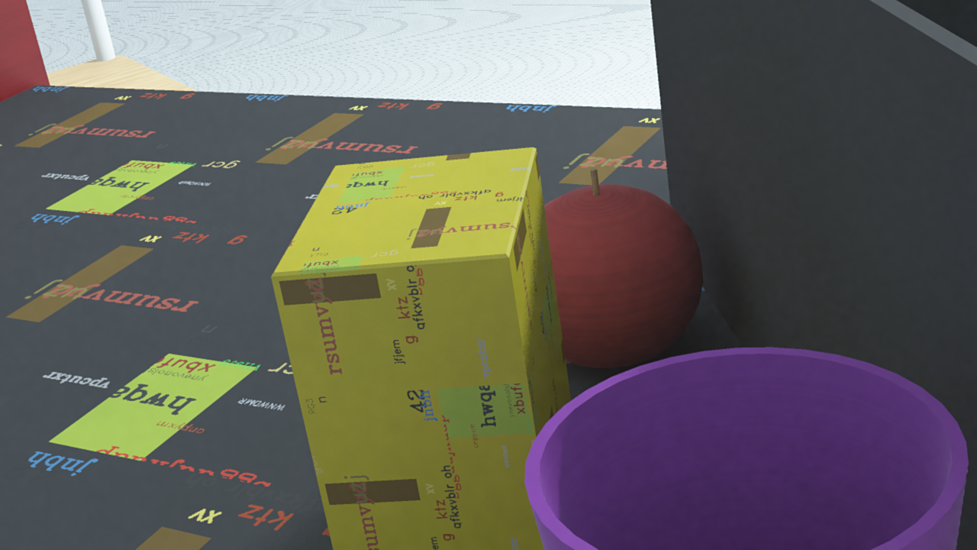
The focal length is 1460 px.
For the box at [425, 348] versus the surface at [547, 190], closer to the camera is the box at [425, 348].
From the viewpoint of this photo, the surface at [504, 381] is 0.384m away.
The surface at [611, 29] is at a depth of 3.623m.
The surface at [719, 537] lies at roughly 0.348m from the camera.
Between the surface at [393, 173] and the surface at [406, 60], the more distant from the lens is the surface at [406, 60].
